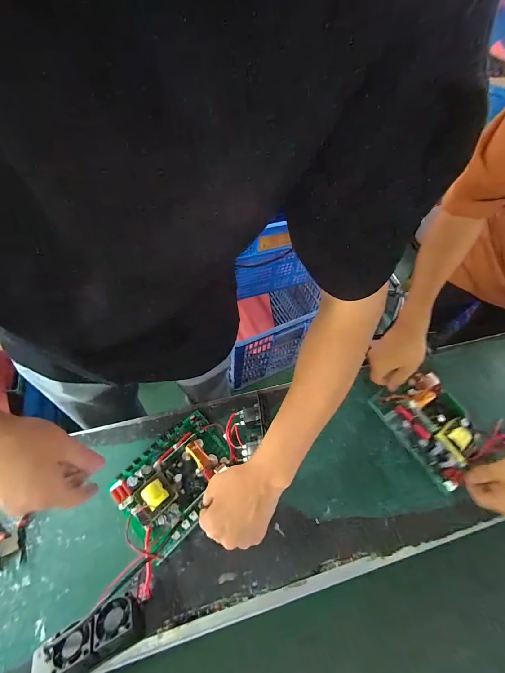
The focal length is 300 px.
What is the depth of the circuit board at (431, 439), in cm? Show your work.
Opposite edges: (379, 389), (458, 486)
Real size ≈ 19.3 cm
Size in the image = √((458 − 379)² + (486 − 389)²) = 125 px
Distance = focal length × real size / size in the image = 300 × 19.3 / 125 = 46.3 cm
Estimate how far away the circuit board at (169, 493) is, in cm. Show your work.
Opposite edges: (222, 432), (126, 534)
Real size ≈ 20.3 cm
Size in the image = √((222 − 126)² + (534 − 432)²) = 140 px
Distance = focal length × real size / size in the image = 300 × 20.3 / 140 = 43.5 cm
